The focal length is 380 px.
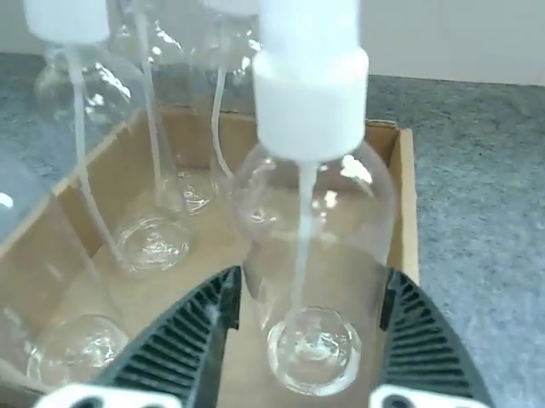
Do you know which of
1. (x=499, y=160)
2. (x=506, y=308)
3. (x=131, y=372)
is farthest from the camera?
(x=499, y=160)

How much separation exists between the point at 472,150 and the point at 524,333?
5.05 inches

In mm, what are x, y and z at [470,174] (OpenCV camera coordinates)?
(112, -18, 230)

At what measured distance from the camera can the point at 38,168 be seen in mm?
249

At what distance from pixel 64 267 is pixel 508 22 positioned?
1.096 ft

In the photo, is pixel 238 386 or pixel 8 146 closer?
pixel 238 386

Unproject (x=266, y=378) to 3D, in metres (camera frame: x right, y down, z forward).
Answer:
(-0.006, 0.066, 0.145)

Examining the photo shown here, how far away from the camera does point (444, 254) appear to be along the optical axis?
0.615 ft

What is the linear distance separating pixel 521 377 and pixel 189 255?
0.149 meters

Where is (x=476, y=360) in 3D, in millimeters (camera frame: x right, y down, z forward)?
(75, 61, 149)

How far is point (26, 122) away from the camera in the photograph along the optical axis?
0.957 ft

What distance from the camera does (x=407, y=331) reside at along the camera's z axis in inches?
3.63

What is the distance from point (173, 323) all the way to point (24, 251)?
9.5 cm

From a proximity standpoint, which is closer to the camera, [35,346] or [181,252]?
[35,346]

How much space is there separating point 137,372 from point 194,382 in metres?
0.012

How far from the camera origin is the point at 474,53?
0.306 metres

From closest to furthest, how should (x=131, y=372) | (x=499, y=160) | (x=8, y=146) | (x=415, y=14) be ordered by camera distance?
1. (x=131, y=372)
2. (x=499, y=160)
3. (x=8, y=146)
4. (x=415, y=14)

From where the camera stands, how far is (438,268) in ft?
0.595

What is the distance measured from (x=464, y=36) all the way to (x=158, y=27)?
24.8cm

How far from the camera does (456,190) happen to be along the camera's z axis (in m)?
0.220

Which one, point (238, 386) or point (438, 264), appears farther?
point (438, 264)

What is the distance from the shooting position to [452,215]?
20.6cm

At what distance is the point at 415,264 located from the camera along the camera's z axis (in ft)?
0.430
